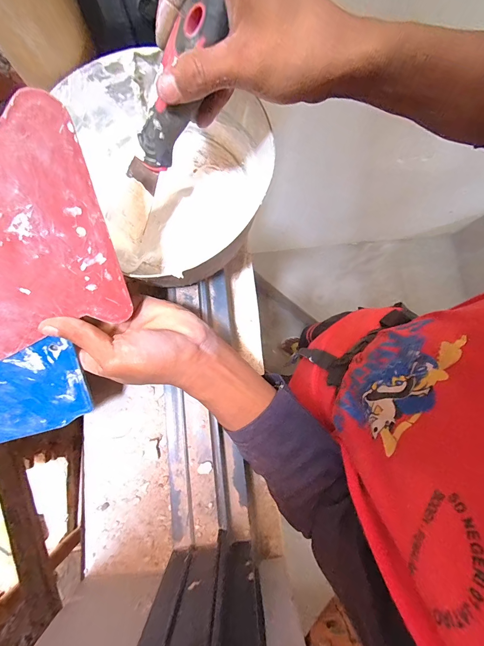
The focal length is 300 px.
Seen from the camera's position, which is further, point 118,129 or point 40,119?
point 118,129

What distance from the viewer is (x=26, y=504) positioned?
2.492 ft

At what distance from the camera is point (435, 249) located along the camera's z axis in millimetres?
1197

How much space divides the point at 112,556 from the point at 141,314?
10.08 inches

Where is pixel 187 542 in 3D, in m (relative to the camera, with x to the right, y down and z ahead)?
(-0.049, 0.196, 0.270)

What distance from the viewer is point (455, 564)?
156 mm

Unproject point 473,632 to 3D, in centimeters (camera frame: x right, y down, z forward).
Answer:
(10.7, 14.3, 14.0)

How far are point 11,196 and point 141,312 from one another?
0.107 metres

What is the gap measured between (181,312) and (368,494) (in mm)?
201

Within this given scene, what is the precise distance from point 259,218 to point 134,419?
85.4 centimetres

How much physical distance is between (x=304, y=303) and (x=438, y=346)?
38.30 inches

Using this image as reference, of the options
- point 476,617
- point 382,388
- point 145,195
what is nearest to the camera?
point 476,617

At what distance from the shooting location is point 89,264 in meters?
0.201

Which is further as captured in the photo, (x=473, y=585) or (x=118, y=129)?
(x=118, y=129)

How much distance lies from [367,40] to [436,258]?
1.240 m

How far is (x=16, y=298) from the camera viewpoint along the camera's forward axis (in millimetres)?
205

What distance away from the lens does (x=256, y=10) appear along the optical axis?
0.528ft

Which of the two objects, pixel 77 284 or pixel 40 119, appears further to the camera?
pixel 77 284

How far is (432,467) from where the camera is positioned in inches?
7.43

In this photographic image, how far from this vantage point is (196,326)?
23.7 centimetres

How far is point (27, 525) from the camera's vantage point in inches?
29.37

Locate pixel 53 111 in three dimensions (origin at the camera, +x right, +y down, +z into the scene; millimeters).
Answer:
(-95, -107, 153)

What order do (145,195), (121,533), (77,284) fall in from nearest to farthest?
(77,284) → (145,195) → (121,533)
